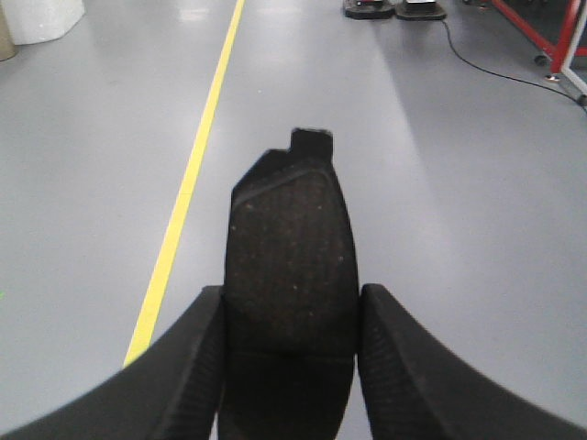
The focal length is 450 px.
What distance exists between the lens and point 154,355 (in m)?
0.082

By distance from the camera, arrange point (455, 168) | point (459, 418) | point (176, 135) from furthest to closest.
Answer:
point (176, 135) → point (455, 168) → point (459, 418)

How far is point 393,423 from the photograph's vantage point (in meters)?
0.086

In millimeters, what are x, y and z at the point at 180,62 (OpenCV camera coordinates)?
(-699, -887, 2805)

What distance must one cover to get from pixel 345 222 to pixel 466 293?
1436 mm

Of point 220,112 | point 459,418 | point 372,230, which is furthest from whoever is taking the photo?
point 220,112

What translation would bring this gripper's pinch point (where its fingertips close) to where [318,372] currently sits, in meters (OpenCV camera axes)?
(0.007, 0.017, 0.007)

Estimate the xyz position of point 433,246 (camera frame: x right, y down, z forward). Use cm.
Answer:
(49.1, 14.2, 158.8)

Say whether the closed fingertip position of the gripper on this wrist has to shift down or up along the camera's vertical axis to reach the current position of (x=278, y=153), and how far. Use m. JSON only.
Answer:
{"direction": "up", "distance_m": 0.046}

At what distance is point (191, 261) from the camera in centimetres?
151.5

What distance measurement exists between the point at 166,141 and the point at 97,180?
368 millimetres

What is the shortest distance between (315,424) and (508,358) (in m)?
1.316

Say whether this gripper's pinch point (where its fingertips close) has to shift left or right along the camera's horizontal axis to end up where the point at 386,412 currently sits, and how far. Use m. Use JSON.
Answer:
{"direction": "right", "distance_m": 0.019}

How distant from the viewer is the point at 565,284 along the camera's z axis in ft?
4.745

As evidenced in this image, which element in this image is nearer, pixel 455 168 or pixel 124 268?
pixel 124 268

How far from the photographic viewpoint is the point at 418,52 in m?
2.883

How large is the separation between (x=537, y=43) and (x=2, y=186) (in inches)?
117.15

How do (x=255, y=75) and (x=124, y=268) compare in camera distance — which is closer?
(x=124, y=268)

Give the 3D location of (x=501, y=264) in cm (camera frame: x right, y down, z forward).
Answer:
(69.4, 19.7, 151.7)

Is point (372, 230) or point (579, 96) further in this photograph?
point (579, 96)

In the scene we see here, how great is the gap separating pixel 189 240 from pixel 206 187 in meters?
0.305

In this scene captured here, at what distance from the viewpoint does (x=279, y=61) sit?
9.172ft

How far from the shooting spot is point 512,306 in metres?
1.387

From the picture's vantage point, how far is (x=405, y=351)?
0.275ft

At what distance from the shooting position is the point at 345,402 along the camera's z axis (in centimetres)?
13.1

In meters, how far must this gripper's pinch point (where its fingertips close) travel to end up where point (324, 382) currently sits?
0.024

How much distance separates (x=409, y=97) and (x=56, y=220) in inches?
70.50
